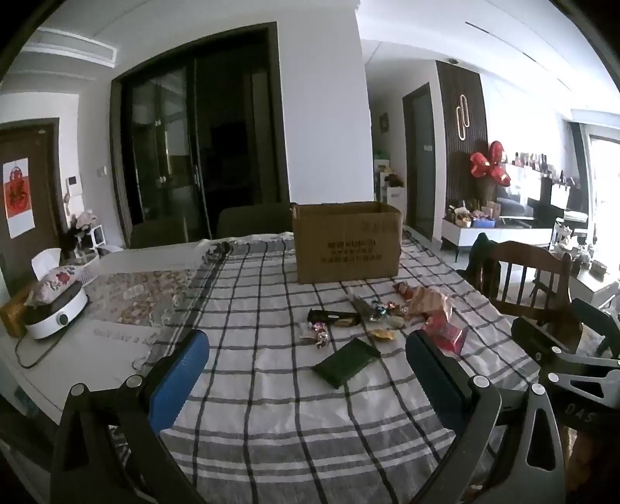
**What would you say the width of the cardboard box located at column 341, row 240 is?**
0.224 m.

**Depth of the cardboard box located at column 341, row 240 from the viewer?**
0.483 m.

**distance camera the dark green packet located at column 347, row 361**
0.299 m.

